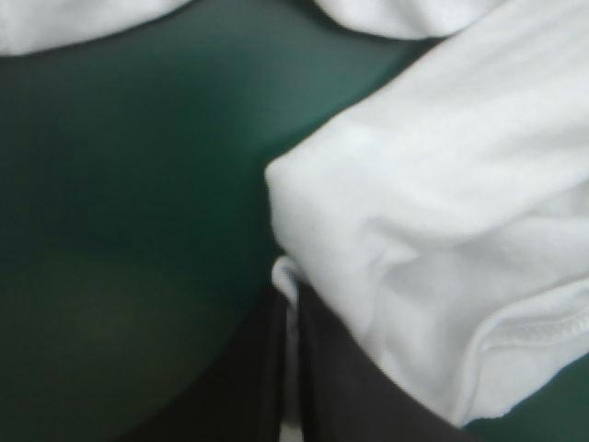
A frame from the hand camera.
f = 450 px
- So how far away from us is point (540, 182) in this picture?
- 0.103 meters
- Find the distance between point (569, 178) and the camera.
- 0.104 meters
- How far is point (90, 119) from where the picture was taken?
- 0.095 meters
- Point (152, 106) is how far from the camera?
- 0.096 meters
